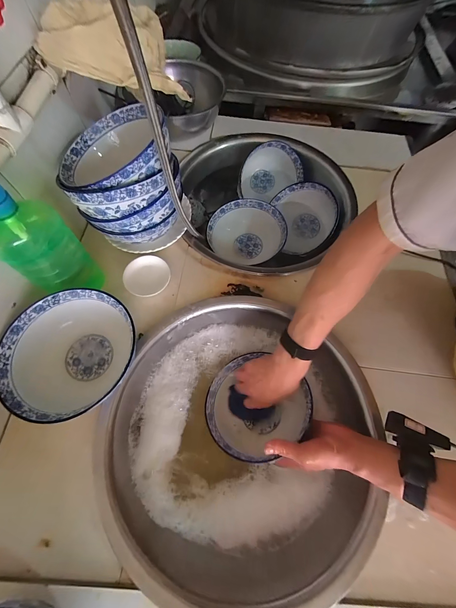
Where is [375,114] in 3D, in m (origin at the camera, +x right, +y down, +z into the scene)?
(0.524, -0.676, 0.881)

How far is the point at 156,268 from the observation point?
19.85 inches

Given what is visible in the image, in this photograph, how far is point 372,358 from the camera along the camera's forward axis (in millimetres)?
484

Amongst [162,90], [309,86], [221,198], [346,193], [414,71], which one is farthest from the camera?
[414,71]

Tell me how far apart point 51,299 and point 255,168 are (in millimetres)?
650

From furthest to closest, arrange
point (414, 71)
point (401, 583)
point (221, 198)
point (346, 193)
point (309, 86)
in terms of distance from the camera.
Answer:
point (414, 71)
point (309, 86)
point (221, 198)
point (346, 193)
point (401, 583)

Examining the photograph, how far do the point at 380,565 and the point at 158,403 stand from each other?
0.415 meters

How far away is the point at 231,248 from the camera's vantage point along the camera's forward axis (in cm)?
69.2

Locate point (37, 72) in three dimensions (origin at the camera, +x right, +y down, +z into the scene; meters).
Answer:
(-0.302, -0.366, 0.377)

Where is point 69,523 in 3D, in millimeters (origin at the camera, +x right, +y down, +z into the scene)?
(-238, 329, 371)

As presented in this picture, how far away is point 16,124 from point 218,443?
1.894 ft

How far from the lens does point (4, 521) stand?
36.2 cm

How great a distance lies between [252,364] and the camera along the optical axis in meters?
0.477

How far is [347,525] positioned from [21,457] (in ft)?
1.789

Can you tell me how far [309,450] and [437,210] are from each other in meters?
0.351

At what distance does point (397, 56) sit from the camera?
0.928m

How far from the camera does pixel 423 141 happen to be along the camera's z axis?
90.6 cm

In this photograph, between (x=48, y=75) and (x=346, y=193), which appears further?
(x=346, y=193)

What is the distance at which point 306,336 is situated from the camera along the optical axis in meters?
0.370

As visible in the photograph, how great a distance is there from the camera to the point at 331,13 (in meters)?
0.759

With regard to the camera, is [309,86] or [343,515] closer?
[343,515]

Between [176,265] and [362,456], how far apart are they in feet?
1.496
